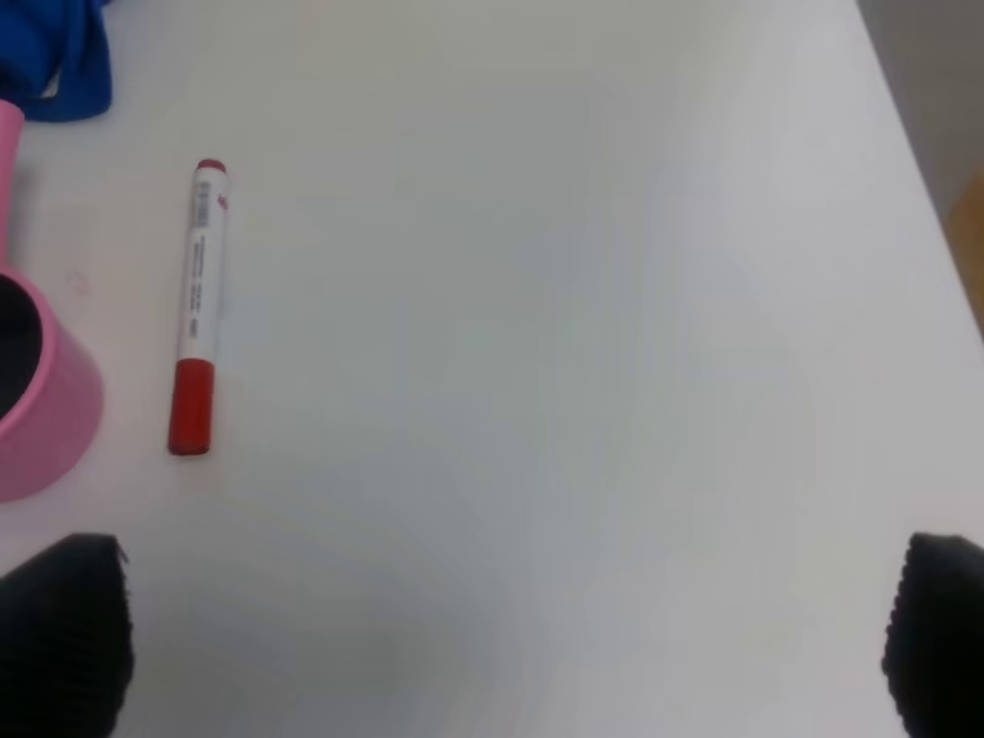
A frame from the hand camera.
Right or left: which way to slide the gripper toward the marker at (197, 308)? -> left
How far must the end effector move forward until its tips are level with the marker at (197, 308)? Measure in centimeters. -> 27.4cm
